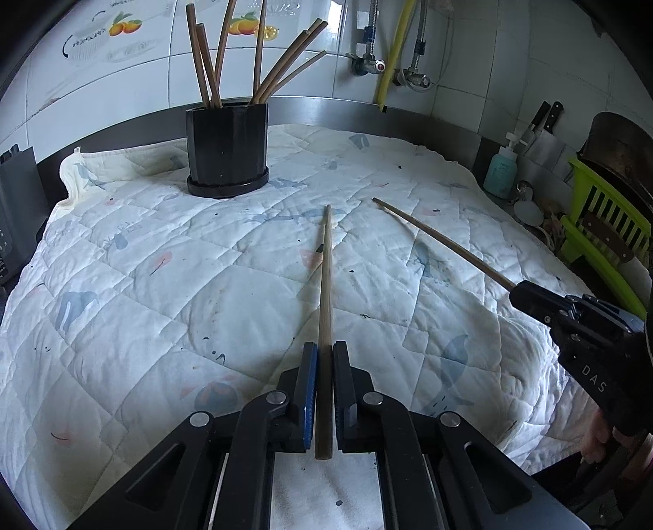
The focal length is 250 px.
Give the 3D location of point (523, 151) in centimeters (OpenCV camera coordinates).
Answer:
(61.4, -41.3, 51.6)

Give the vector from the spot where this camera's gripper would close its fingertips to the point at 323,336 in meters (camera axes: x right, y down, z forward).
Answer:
(-0.002, -0.006, 0.005)

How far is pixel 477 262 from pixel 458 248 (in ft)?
0.086

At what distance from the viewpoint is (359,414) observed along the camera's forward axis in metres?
0.074

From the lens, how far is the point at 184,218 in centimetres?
22.6

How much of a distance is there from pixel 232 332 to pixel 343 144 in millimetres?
445

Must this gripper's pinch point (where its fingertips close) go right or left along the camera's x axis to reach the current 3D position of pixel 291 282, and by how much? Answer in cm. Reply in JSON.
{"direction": "left", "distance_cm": 2.5}

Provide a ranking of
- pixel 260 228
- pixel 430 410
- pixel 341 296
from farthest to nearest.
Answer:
pixel 260 228 > pixel 341 296 > pixel 430 410

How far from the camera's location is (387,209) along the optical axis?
0.915 feet

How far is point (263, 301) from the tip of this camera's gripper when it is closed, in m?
0.056

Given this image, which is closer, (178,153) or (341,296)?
(341,296)

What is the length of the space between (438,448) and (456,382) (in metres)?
0.084

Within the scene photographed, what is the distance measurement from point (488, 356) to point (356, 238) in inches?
5.89

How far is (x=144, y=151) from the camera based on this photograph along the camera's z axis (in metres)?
0.298

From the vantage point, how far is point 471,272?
20.8cm

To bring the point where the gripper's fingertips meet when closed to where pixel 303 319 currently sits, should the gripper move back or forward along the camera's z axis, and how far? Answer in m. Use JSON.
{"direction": "forward", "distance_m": 0.023}

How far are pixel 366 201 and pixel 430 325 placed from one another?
18.5 centimetres

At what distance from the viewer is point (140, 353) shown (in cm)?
11.7

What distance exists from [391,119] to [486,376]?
58.9cm

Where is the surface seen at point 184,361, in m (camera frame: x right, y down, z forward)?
(-0.081, 0.044, 0.120)

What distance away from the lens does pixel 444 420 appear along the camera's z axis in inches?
2.49

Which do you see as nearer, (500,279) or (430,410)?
(430,410)

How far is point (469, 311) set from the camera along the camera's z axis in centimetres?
17.1

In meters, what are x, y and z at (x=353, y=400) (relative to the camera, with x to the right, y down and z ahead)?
(0.009, 0.039, 0.077)

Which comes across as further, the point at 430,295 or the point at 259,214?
the point at 259,214

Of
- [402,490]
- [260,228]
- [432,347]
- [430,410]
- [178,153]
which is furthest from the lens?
[178,153]

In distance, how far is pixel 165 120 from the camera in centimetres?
29.3
